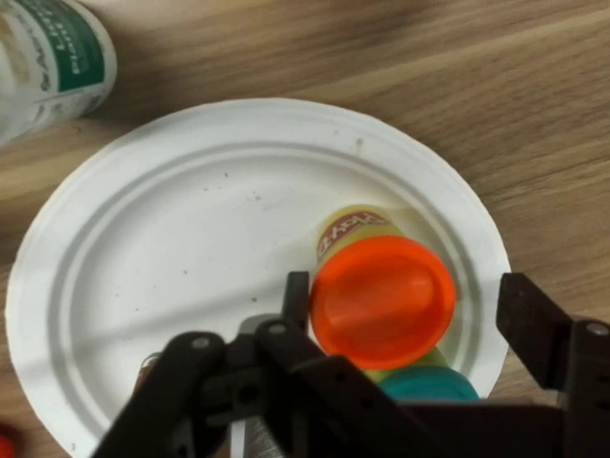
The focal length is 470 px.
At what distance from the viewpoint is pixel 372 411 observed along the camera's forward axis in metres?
0.084

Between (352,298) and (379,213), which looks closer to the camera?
(352,298)

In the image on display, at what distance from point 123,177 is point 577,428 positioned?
0.518 ft

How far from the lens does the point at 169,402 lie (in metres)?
0.093

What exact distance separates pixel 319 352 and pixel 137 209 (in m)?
0.112

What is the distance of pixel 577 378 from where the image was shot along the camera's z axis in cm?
9.2

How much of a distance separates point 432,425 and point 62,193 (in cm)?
15.2

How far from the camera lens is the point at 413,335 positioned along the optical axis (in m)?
0.165

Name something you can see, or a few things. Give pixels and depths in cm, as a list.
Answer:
- plate (197, 222): 20.0 cm

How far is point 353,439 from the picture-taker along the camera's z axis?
78 millimetres

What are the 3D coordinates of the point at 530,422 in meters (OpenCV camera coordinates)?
(0.044, 0.038, 0.089)

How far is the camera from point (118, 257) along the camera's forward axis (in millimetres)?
202

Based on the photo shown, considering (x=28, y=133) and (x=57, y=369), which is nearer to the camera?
(x=28, y=133)

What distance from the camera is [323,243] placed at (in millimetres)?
190

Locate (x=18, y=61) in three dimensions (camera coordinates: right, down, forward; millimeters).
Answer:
(-65, -38, 109)

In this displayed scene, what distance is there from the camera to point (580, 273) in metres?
0.225

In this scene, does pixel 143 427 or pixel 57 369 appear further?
pixel 57 369

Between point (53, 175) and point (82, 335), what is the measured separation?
0.072 meters
